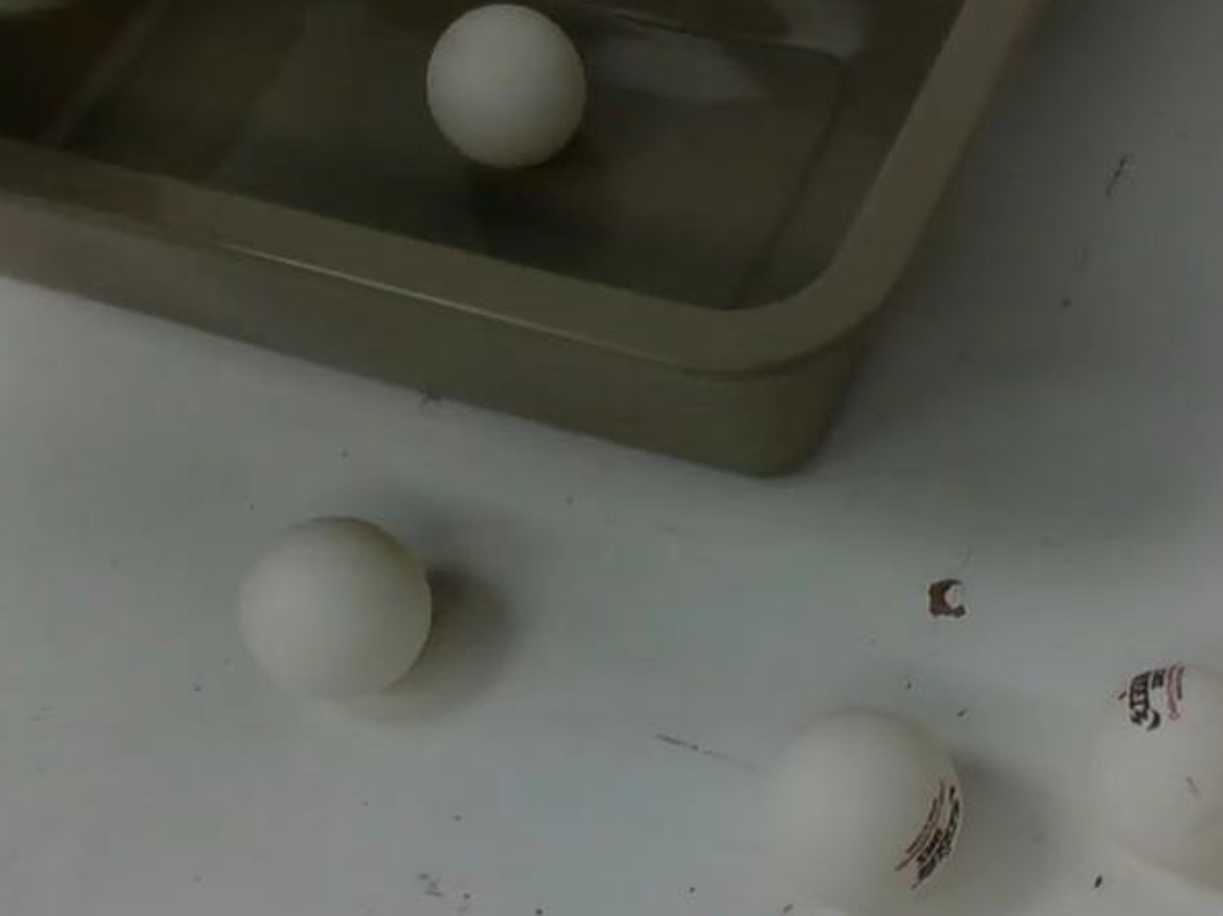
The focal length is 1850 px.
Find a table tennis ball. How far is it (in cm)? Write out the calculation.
Position in the image: (508, 72)
Edges: (507, 5), (507, 166)
Size in the image = 166 - 5 = 161 px
Actual size ~ 3.9 cm
Distance = focal length * actual size / size in the image = 1850 * 3.9 / 161 = 44.8 cm
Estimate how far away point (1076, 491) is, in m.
0.418
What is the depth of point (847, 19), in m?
0.499
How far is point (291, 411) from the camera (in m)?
0.455
